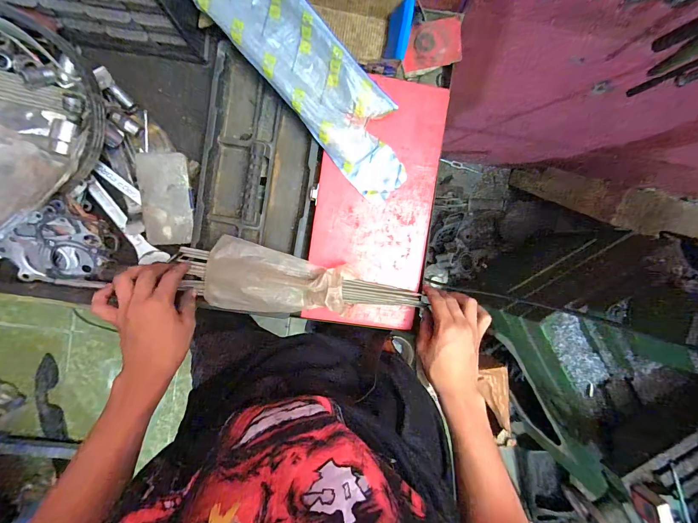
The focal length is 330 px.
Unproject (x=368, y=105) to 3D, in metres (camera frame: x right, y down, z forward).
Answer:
(0.028, -0.219, 0.462)

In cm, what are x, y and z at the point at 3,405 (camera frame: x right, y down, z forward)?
(-121.9, 50.9, 116.1)

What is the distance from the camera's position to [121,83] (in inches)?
18.66

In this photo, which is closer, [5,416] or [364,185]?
[364,185]

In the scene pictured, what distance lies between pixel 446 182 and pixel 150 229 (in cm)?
109.3

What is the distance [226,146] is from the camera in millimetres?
504

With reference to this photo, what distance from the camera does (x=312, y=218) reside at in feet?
1.64

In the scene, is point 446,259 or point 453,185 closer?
point 446,259

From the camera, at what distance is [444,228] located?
4.056 ft

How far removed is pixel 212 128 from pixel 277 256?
0.20m

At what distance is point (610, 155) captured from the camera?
95.8 cm

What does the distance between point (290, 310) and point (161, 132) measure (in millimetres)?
327

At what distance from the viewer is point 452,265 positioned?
1170 mm

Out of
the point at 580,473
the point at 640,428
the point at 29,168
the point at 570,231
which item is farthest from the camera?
the point at 570,231

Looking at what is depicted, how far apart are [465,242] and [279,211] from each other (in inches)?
34.02

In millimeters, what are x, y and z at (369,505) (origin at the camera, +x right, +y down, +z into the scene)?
(14, 167, 224)

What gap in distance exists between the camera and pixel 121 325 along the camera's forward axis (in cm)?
39.8

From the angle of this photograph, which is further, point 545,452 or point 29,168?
point 545,452

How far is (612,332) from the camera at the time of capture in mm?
740

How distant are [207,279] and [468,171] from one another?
1128 millimetres

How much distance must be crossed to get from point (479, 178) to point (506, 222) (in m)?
0.20

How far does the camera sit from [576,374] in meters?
0.79

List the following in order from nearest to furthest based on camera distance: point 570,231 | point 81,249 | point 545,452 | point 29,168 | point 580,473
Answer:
point 29,168
point 81,249
point 580,473
point 570,231
point 545,452
